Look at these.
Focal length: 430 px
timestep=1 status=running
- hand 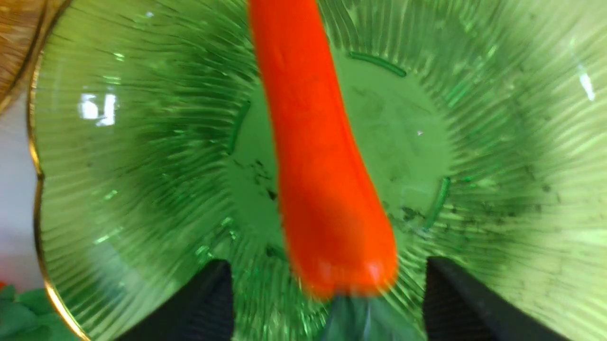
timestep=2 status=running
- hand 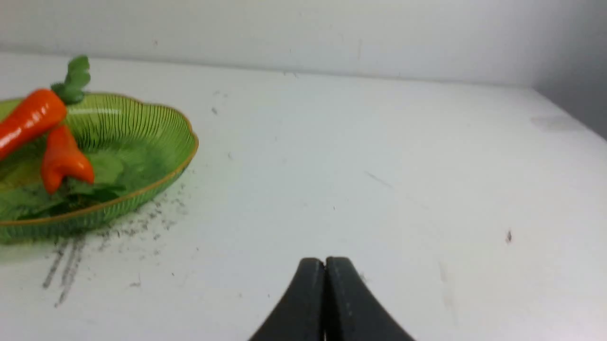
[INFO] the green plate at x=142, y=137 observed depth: 0.478 m
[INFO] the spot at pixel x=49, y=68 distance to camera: 0.671 m
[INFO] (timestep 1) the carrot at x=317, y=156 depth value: 0.165 m
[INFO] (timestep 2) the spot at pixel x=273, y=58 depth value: 0.745 m
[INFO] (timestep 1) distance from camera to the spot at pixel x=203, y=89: 0.197 m
